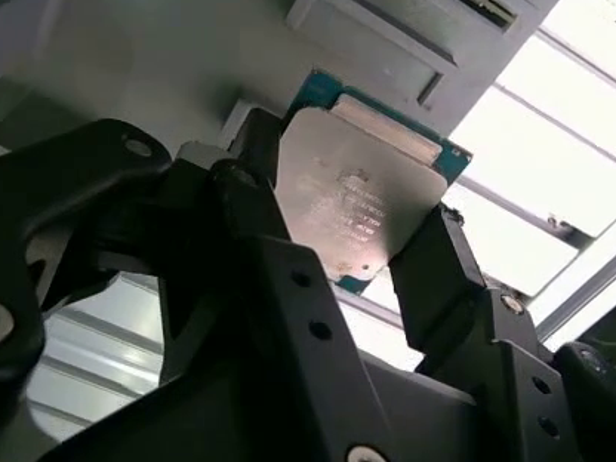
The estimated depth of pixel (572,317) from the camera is 277 mm.
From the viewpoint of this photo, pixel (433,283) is 137 mm away.
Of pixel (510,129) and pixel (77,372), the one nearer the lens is pixel (510,129).
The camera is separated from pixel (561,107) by 218 mm.
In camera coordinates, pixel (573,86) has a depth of 214 mm.
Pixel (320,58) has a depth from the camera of 198 mm.
